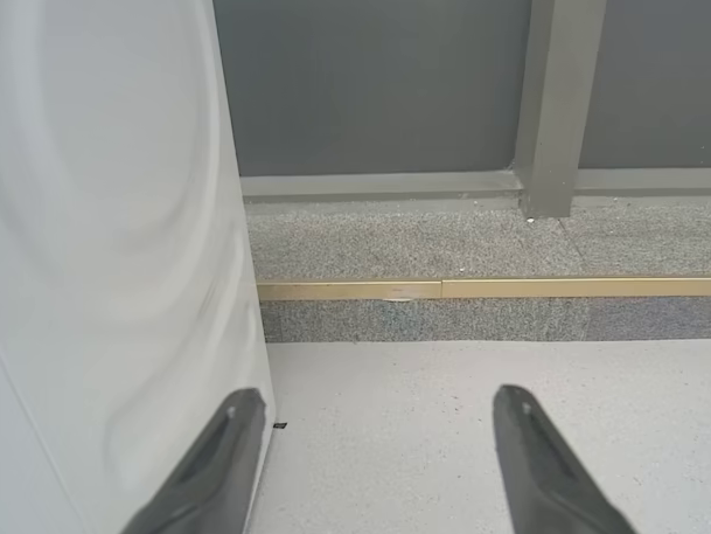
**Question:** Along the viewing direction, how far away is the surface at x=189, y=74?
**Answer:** 52.6 cm or so.

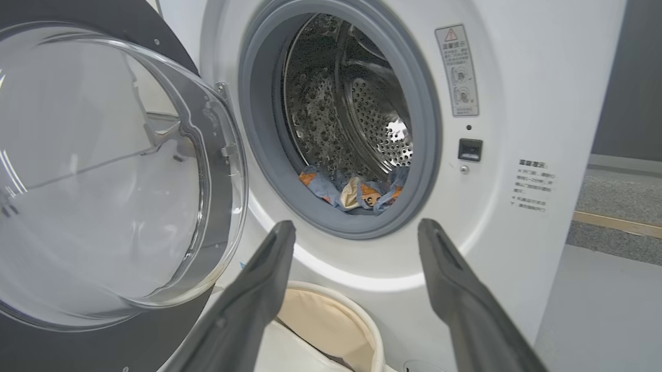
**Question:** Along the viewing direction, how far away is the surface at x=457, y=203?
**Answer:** 33.1 cm or so.

